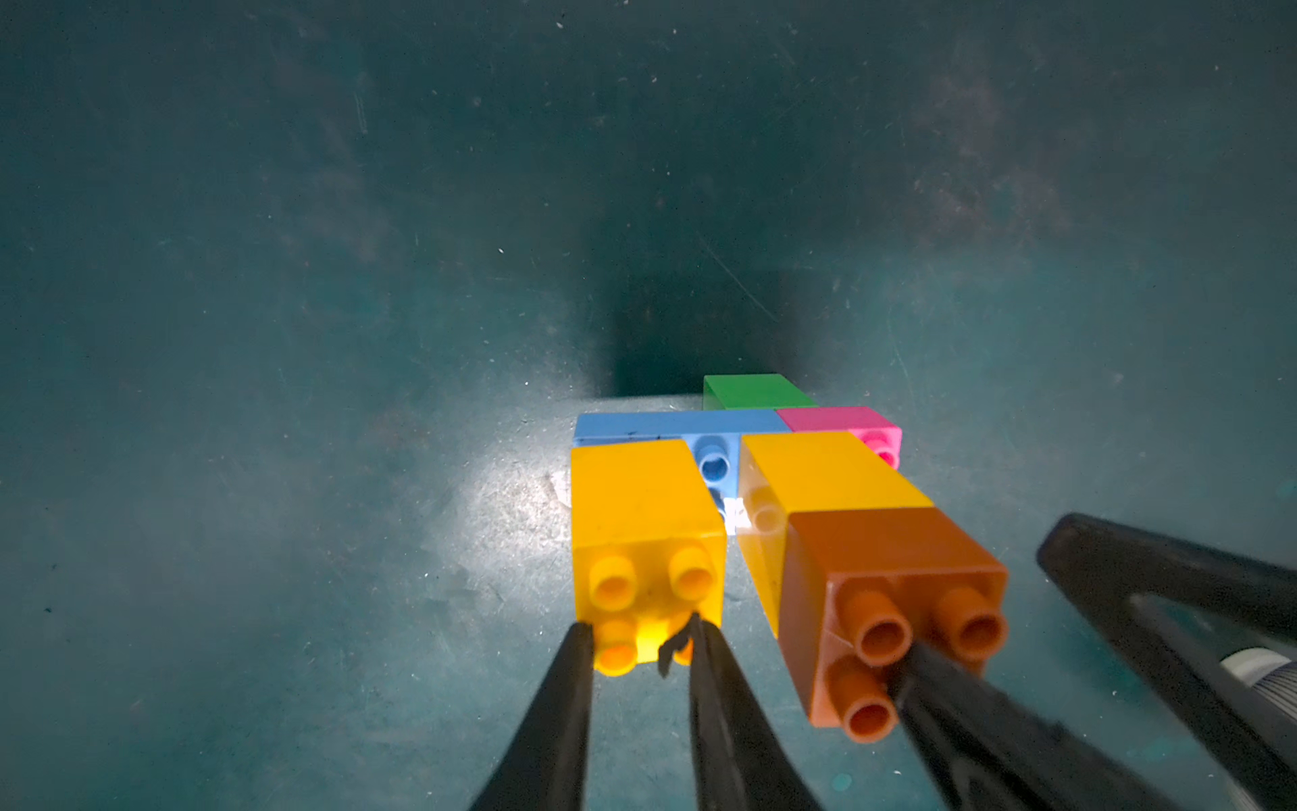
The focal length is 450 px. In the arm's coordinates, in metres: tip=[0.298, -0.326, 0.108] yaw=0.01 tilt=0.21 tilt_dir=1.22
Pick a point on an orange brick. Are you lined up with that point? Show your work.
Orange brick: at (892, 555)
Going straight down, the gripper lands at: (643, 653)
Offset right in the picture ≈ 0.046 m
Offset up in the picture ≈ 0.026 m
Picture right, in the arm's axes = (cos(yaw), sin(yaw)) = (cos(0.01), sin(0.01)) = (1.000, 0.010)
Picture up, in the arm's axes = (-sin(yaw), cos(yaw)) = (-0.010, 1.000)
Move = offset right × picture right + offset up × picture up = 0.046 × (1.000, 0.010) + 0.026 × (-0.010, 1.000) = (0.046, 0.026) m
New position = tip + move = (0.298, -0.326) + (0.046, 0.026) = (0.344, -0.300) m
Distance to move = √(0.046² + 0.026²) = 0.053 m
Lined up (within 0.02 m)? 0.053 ≥ 0.02, so no
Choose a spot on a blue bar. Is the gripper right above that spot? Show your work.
Blue bar: at (667, 424)
Going straight down, the gripper lands at: (643, 653)
Offset right in the picture ≈ 0.011 m
Offset up in the picture ≈ 0.032 m
Picture right, in the arm's axes = (cos(yaw), sin(yaw)) = (cos(0.01), sin(0.01)) = (1.000, 0.010)
Picture up, in the arm's axes = (-sin(yaw), cos(yaw)) = (-0.010, 1.000)
Move = offset right × picture right + offset up × picture up = 0.011 × (1.000, 0.010) + 0.032 × (-0.010, 1.000) = (0.011, 0.032) m
New position = tip + move = (0.298, -0.326) + (0.011, 0.032) = (0.309, -0.294) m
Distance to move = √(0.011² + 0.032²) = 0.034 m
Lined up (within 0.02 m)? 0.034 ≥ 0.02, so no
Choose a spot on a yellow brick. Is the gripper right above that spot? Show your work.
Yellow brick: at (639, 505)
Going straight down, the gripper lands at: (643, 653)
Offset right in the picture ≈ 0.000 m
Offset up in the picture ≈ 0.026 m
Picture right, in the arm's axes = (cos(yaw), sin(yaw)) = (cos(0.01), sin(0.01)) = (1.000, 0.010)
Picture up, in the arm's axes = (-sin(yaw), cos(yaw)) = (-0.010, 1.000)
Move = offset right × picture right + offset up × picture up = 0.000 × (1.000, 0.010) + 0.026 × (-0.010, 1.000) = (0.000, 0.026) m
New position = tip + move = (0.298, -0.326) + (0.000, 0.026) = (0.298, -0.300) m
Distance to move = √(0.000² + 0.026²) = 0.026 m
Lined up (within 0.02 m)? 0.026 ≥ 0.02, so no
